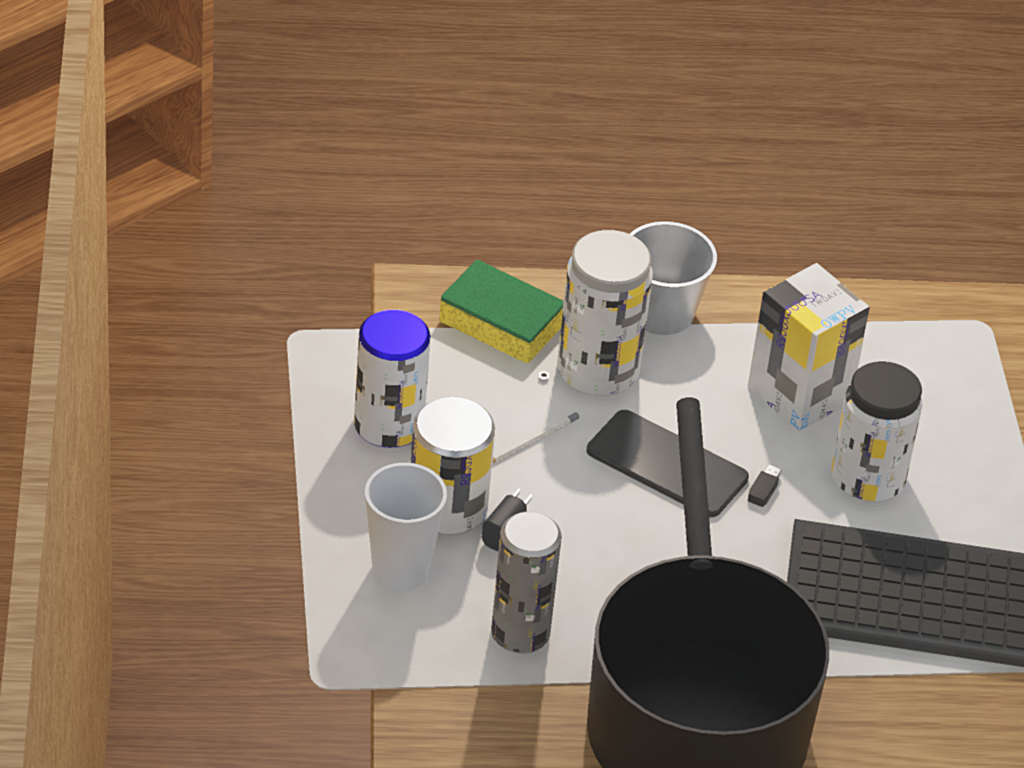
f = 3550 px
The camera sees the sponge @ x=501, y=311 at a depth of 3.39 m.
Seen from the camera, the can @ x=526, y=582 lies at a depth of 3.06 m.
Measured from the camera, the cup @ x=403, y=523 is 3.09 m away.
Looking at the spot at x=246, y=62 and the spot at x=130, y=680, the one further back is the spot at x=246, y=62.
